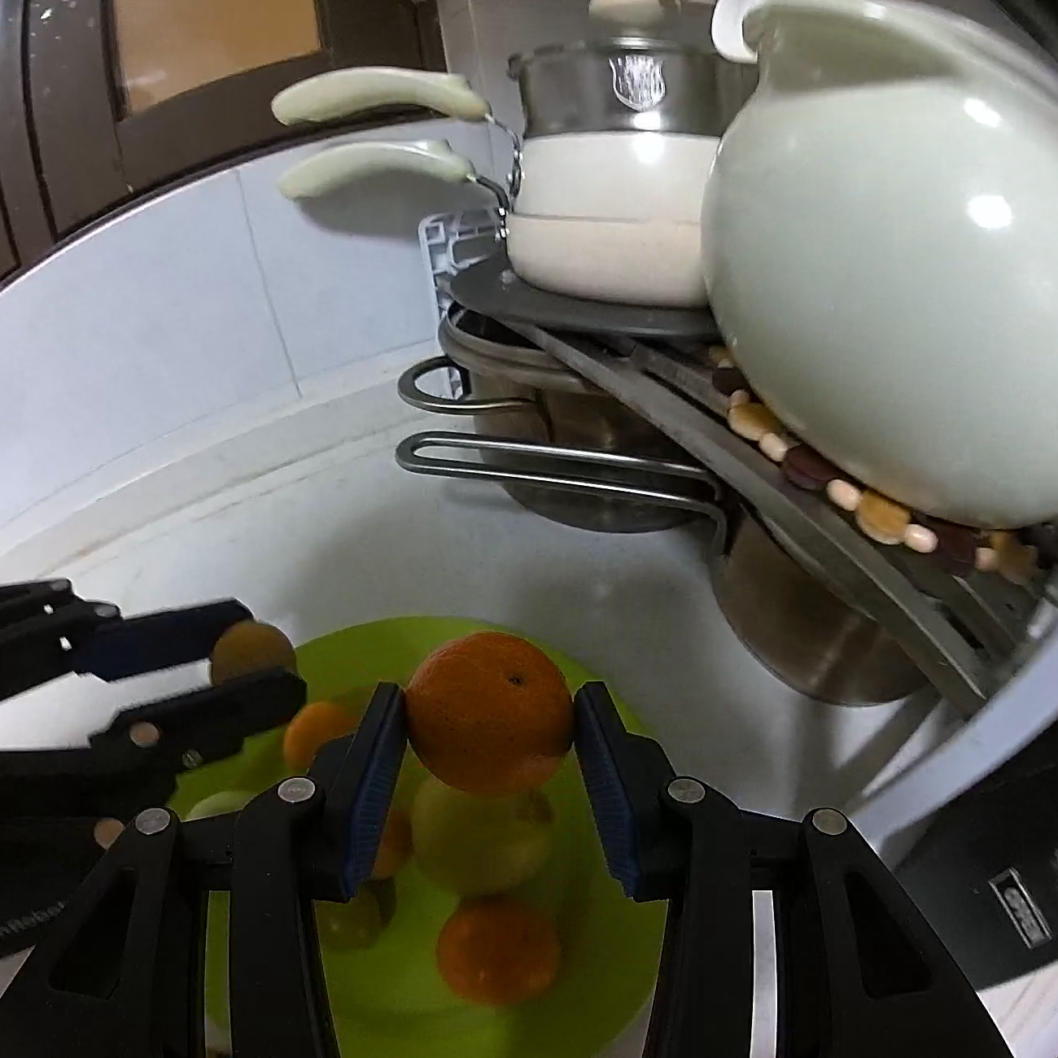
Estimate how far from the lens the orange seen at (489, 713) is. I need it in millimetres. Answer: Approx. 105 mm
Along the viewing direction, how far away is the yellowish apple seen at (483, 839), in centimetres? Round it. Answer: Approx. 14 cm
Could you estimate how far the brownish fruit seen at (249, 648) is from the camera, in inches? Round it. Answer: Approx. 5 in
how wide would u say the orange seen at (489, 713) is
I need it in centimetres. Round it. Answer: Approx. 4 cm
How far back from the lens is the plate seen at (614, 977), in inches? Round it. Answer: Approx. 5 in
